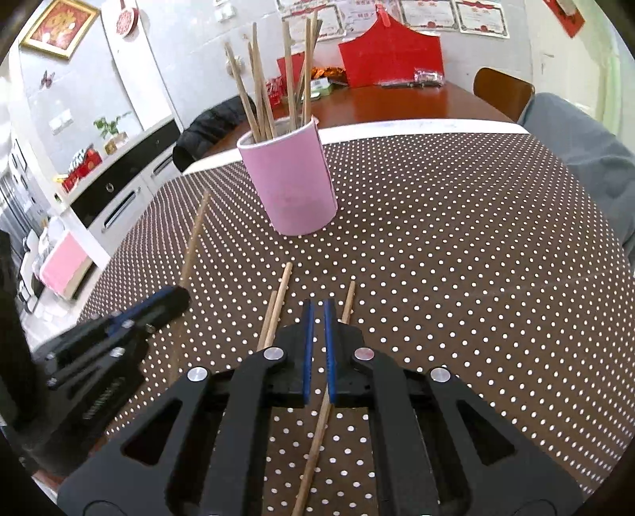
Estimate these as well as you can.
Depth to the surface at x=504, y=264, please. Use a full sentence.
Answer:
The z-distance from the camera to the surface at x=504, y=264 is 172 mm.
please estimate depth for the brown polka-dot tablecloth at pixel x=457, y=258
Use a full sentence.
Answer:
The scene depth at the brown polka-dot tablecloth at pixel x=457, y=258 is 192 mm.
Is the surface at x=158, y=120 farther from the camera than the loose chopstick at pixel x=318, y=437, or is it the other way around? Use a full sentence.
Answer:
From the camera's viewpoint, the farther of the surface at x=158, y=120 and the loose chopstick at pixel x=318, y=437 is the surface at x=158, y=120.
